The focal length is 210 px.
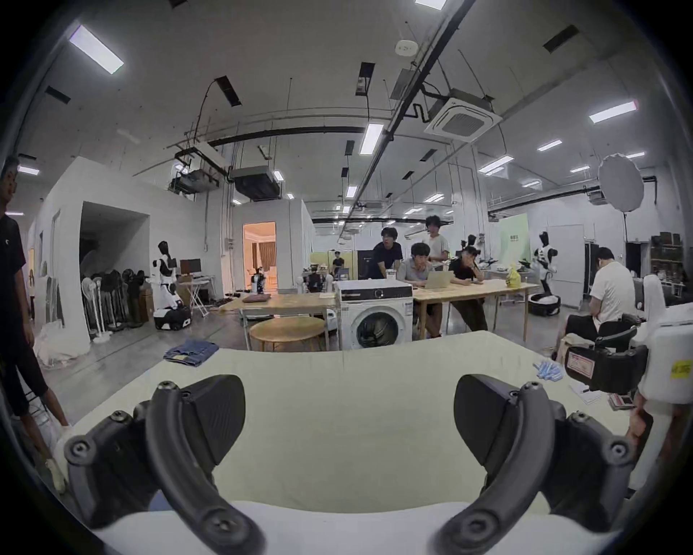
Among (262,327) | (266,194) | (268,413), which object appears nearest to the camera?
(268,413)

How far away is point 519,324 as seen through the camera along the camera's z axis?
2482 millimetres

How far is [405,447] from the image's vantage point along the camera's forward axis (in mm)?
409

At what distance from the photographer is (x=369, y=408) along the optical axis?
0.599 meters

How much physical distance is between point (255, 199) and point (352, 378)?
21.052ft

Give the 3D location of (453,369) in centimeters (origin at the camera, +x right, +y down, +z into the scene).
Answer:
(47.5, 40.7, 78.0)

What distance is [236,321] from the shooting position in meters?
3.540

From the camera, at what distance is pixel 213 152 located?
3.041 m

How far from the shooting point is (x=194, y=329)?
2888mm

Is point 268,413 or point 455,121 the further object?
point 455,121

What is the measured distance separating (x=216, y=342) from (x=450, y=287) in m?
3.109

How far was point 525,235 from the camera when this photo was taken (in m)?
3.486

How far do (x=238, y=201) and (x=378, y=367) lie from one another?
6990 millimetres

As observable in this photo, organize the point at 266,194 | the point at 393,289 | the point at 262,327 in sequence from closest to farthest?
1. the point at 393,289
2. the point at 262,327
3. the point at 266,194

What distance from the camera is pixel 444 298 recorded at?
5.213ft

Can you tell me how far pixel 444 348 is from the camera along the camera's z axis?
101.2 centimetres

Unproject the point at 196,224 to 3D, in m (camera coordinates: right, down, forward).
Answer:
(-4.441, -1.591, 4.897)

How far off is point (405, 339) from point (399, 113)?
141.82 inches

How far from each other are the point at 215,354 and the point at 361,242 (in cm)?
758.8

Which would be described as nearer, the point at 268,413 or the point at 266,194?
the point at 268,413

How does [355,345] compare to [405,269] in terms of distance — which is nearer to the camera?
[355,345]

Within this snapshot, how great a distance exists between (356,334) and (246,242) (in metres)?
5.966

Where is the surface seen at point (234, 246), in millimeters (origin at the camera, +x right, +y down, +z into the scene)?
(-3576, -1023, 5873)
